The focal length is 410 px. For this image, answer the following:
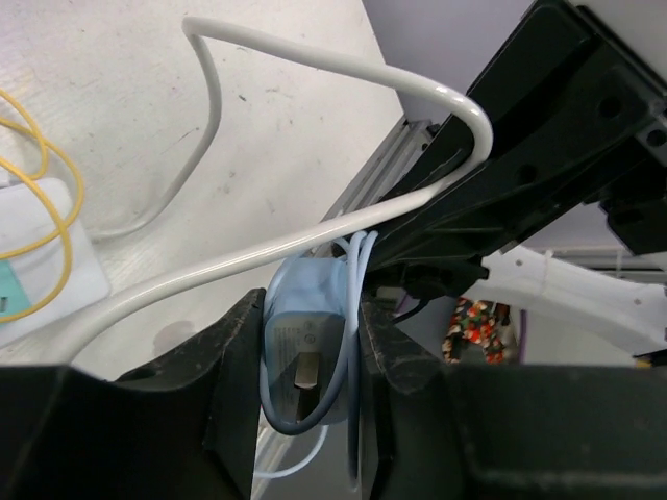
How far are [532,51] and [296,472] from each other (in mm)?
425

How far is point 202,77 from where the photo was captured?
1.125 feet

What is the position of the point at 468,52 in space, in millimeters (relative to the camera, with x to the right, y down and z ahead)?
(198, -279, 562)

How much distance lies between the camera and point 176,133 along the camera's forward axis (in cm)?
32.4

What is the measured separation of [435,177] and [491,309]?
25.46 inches

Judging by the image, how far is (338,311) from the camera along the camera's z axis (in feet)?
0.39

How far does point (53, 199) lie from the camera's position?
0.26m

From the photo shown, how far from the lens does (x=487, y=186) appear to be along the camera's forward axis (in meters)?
0.16

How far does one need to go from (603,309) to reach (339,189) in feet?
0.99

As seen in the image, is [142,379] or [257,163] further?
[257,163]

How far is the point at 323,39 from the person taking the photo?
46.7cm

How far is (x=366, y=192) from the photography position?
1.757 ft

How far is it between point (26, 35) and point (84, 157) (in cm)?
7.6

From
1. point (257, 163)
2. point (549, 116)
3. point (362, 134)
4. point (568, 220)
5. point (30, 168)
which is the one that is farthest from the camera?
point (568, 220)

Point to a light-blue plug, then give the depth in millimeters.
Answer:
[303, 318], 119 millimeters

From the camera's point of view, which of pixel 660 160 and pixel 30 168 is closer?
pixel 660 160

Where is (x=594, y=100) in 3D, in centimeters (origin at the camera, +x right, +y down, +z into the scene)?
(9.2, -5.3, 13.9)

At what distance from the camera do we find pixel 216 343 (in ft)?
0.31
